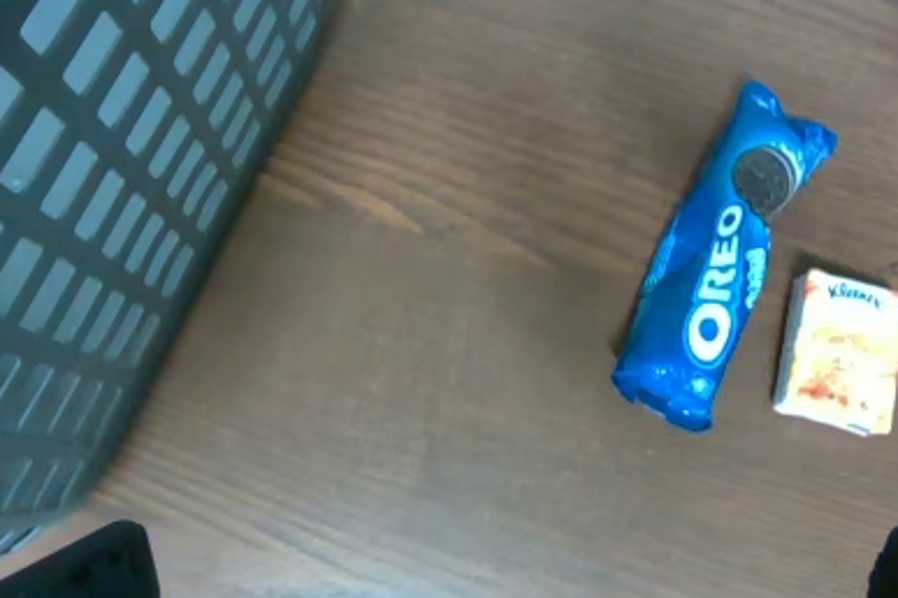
Question: Distance between end-effector fingertips and the blue Oreo pack seen at <706, 274>?
Answer: 312 mm

